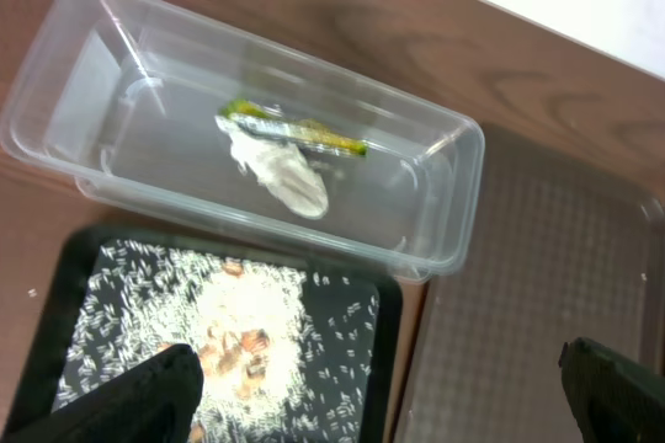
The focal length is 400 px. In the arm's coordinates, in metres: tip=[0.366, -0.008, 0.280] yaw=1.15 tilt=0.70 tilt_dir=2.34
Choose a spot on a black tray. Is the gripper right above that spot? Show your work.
Black tray: pixel (33, 400)
Going straight down, the gripper lands at: (280, 313)
Gap right in the picture ~ -0.177 m
Gap up in the picture ~ -0.064 m
Picture right, in the arm's axes = (cos(yaw), sin(yaw)) = (cos(1.15), sin(1.15)) = (0.408, 0.913)
Picture up, in the arm's axes = (-sin(yaw), cos(yaw)) = (-0.913, 0.408)
Move = gap right * picture right + gap up * picture up = -0.177 * (0.408, 0.913) + (-0.064) * (-0.913, 0.408) = (-0.014, -0.188) m
New position = tip + move = (0.366, -0.008) + (-0.014, -0.188) = (0.352, -0.196) m
Distance to move = sqrt((-0.014)**2 + (-0.188)**2) = 0.189 m
Lined up (within 0.02 m)? 0.189 >= 0.02, so no
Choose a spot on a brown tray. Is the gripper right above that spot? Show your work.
Brown tray: pixel (559, 282)
Going straight down, the gripper lands at: (280, 313)
Gap right in the picture ~ 0.307 m
Gap up in the picture ~ 0.033 m
Picture right, in the arm's axes = (cos(yaw), sin(yaw)) = (cos(1.15), sin(1.15)) = (0.408, 0.913)
Picture up, in the arm's axes = (-sin(yaw), cos(yaw)) = (-0.913, 0.408)
Move = gap right * picture right + gap up * picture up = 0.307 * (0.408, 0.913) + 0.033 * (-0.913, 0.408) = (0.095, 0.294) m
New position = tip + move = (0.366, -0.008) + (0.095, 0.294) = (0.461, 0.286) m
Distance to move = sqrt(0.095**2 + 0.294**2) = 0.309 m
Lined up (within 0.02 m)? 0.309 >= 0.02, so no
